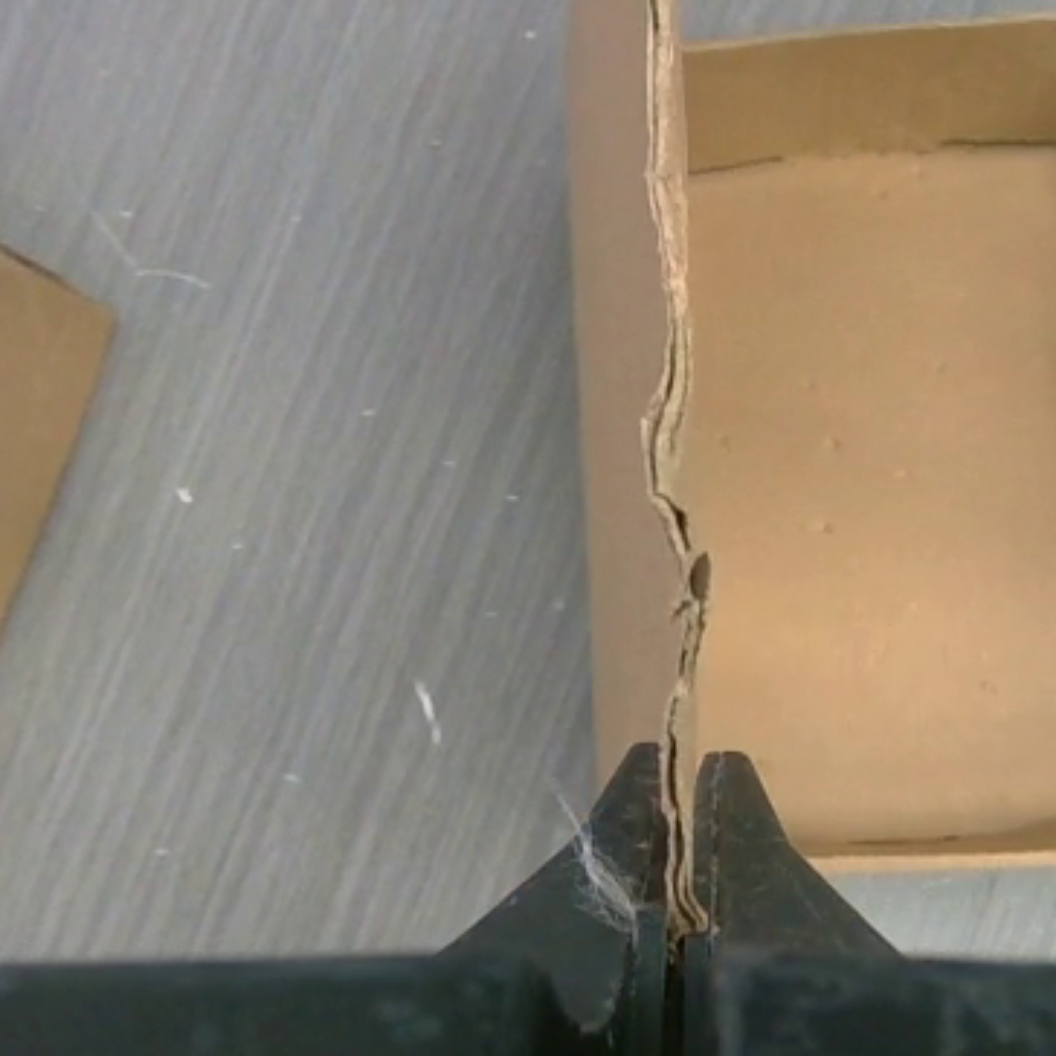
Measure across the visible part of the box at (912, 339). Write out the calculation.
True size ≈ 26.2 cm
Edge pixels: (897, 29), (938, 867)
Size in the image = sqrt((938 - 897)^2 + (867 - 29)^2) = 839 px
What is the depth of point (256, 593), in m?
0.418
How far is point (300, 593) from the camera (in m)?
0.417
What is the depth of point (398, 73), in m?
0.426
